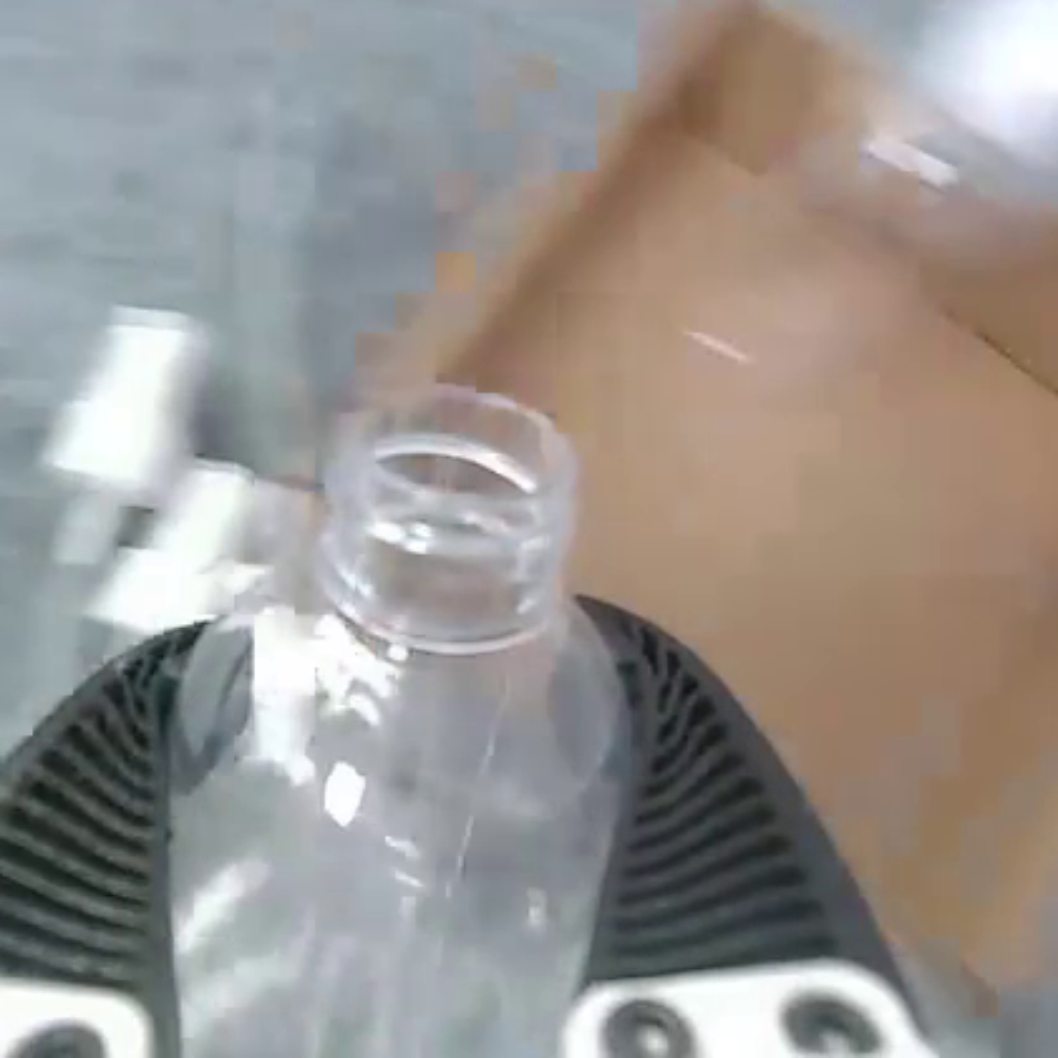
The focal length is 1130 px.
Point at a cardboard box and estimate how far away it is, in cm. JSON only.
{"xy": [903, 464], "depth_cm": 36.3}
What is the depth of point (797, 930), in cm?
8.6
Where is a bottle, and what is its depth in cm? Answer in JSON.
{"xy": [482, 736], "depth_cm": 10.9}
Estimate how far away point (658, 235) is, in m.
0.372
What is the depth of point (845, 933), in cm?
8.5
